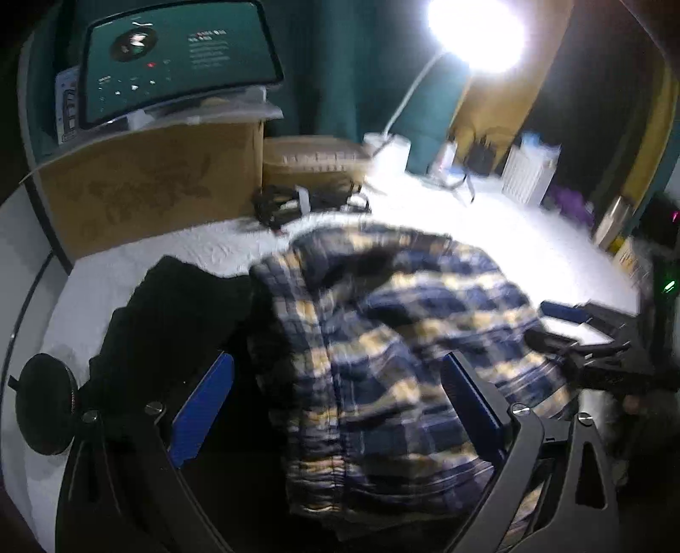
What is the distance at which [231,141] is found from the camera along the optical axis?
0.691ft

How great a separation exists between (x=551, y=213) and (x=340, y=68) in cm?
57.1

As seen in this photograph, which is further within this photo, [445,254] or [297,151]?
[297,151]

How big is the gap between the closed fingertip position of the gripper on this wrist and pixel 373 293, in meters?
0.04

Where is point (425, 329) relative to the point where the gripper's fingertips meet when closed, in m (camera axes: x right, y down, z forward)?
(0.053, -0.006, 0.019)

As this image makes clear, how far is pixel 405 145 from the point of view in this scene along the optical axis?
375mm

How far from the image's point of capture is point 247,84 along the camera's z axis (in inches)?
8.40

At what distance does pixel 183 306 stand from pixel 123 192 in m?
0.15

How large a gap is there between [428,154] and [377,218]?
21.1 cm

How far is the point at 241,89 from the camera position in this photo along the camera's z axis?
0.688 feet

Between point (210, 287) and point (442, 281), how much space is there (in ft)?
0.57

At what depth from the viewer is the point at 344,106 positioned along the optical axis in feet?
1.09

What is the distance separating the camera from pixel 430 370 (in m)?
0.14

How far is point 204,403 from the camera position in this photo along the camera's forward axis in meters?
0.08

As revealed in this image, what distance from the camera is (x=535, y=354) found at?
0.505ft

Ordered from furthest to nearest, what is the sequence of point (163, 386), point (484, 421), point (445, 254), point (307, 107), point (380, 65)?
point (307, 107)
point (380, 65)
point (445, 254)
point (163, 386)
point (484, 421)

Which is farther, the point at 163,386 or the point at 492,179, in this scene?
the point at 492,179

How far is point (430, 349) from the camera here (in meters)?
0.14

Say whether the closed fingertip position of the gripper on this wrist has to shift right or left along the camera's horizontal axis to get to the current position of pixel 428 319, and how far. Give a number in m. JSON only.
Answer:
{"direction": "right", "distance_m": 0.056}

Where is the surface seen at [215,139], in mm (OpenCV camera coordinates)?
(-116, -134, 200)

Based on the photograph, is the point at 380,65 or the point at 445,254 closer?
the point at 445,254

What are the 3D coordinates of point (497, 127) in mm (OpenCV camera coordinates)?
(331, -316, 392)

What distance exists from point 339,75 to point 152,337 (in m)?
0.38

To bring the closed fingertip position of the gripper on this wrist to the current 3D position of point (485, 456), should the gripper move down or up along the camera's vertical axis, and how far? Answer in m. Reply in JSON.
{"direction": "down", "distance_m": 0.021}

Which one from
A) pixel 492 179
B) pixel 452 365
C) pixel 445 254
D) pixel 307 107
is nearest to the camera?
pixel 452 365

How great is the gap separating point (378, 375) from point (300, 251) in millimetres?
77

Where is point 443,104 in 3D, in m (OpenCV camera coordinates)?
(0.165, -0.275, 0.312)
